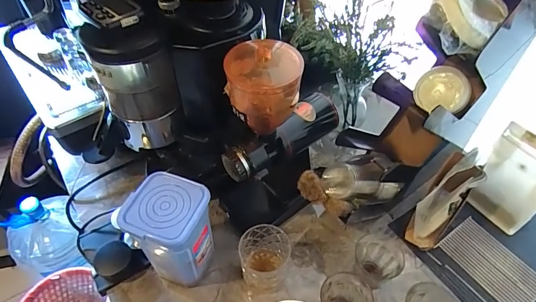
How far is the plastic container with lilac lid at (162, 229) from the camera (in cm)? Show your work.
Edges: (131, 193), (207, 269)
Physical size ≈ 17.5 cm
Size in pixels = √((207 - 131)² + (269 - 193)²) = 107 px
Focal length ≈ 350 px
Depth = focal length · physical size / size in pixels = 350 · 17.5 / 107 = 57.2 cm
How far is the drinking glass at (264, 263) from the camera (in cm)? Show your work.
Edges: (264, 223), (263, 294)
Physical size ≈ 11.9 cm
Size in pixels = √((264 - 263)² + (294 - 223)²) = 71 px
Depth = focal length · physical size / size in pixels = 350 · 11.9 / 71 = 58.7 cm
